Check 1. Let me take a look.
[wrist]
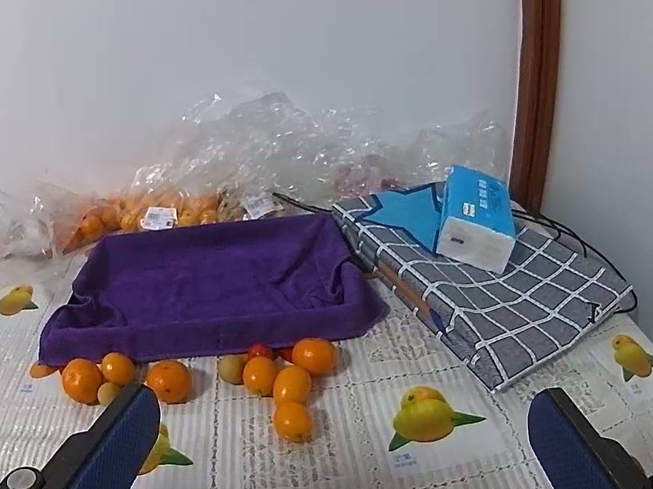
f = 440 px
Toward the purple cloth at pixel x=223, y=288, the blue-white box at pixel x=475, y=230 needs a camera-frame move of 29.3 cm to the left, 6.7 cm down and 2.2 cm forward.
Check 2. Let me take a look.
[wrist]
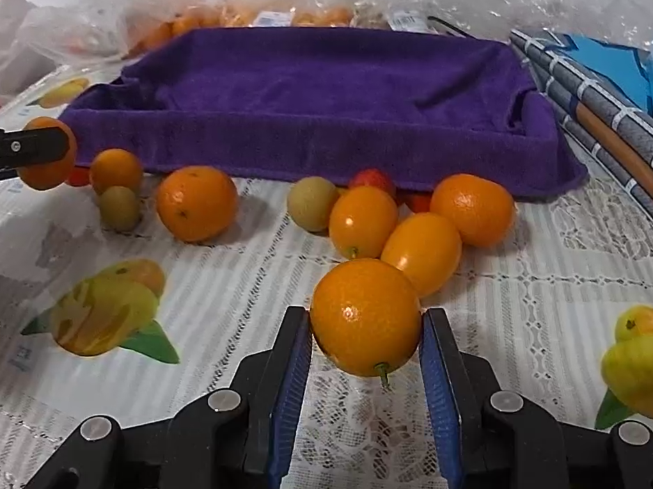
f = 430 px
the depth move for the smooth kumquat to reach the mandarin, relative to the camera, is farther
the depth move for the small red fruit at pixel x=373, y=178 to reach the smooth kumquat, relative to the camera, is closer
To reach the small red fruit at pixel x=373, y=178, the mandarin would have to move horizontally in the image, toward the right.
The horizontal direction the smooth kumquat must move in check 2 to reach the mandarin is left.
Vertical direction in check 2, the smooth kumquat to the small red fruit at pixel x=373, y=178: up.
